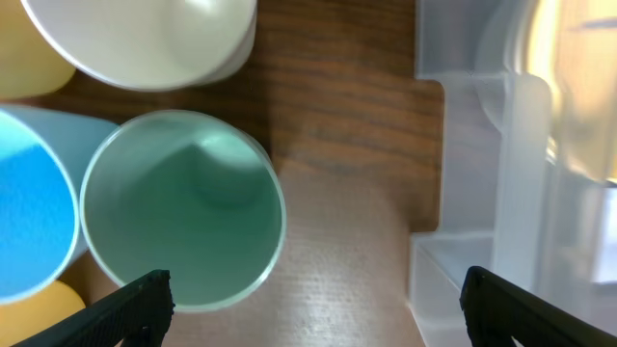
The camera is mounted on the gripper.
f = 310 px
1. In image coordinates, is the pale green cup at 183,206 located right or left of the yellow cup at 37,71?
right
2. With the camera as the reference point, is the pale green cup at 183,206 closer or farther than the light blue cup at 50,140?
farther
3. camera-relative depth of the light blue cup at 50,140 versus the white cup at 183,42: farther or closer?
closer
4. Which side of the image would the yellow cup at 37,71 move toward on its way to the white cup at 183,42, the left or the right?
right
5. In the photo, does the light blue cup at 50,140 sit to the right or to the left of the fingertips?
left
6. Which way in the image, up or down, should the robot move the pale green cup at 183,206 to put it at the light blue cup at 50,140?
up
